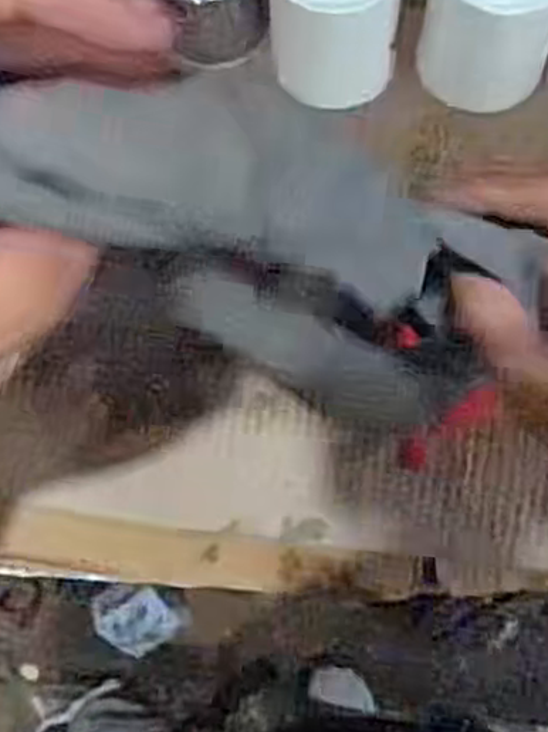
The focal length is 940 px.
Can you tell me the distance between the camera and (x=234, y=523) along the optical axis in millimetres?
502

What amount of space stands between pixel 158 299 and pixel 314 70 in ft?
0.58

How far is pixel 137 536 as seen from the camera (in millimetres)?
507

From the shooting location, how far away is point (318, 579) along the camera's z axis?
1.659ft

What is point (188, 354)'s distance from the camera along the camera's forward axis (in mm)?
499

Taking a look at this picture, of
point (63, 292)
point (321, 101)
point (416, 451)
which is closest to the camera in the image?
point (63, 292)

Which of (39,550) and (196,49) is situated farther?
(196,49)

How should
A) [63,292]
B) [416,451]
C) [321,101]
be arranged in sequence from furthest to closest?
[321,101], [416,451], [63,292]

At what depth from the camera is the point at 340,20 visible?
533mm

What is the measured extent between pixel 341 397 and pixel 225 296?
0.08 metres

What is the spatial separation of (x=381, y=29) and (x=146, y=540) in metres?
0.32

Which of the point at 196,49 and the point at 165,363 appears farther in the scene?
the point at 196,49

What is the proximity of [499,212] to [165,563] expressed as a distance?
28.8 centimetres

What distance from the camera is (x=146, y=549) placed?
50.7cm

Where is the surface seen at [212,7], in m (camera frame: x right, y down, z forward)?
(-0.039, -0.225, 0.571)

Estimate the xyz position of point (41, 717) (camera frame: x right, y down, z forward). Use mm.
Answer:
(-114, 170, 485)

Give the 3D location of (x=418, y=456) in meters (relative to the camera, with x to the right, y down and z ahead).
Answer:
(0.072, 0.045, 0.484)

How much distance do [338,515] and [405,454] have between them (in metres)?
0.05

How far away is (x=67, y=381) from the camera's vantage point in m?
0.50

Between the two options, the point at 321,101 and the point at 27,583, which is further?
the point at 321,101

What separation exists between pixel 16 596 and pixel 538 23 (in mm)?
412

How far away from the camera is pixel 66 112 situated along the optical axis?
166 mm

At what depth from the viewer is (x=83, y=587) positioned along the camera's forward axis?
503mm
